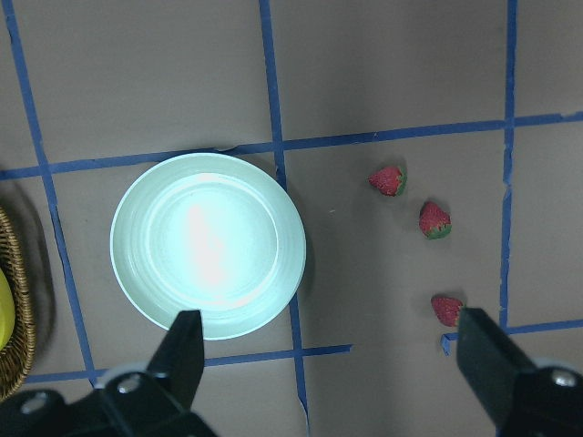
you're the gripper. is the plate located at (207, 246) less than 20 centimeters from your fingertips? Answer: Nope.
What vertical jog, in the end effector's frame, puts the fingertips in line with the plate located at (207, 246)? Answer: 5.3 centimeters down.
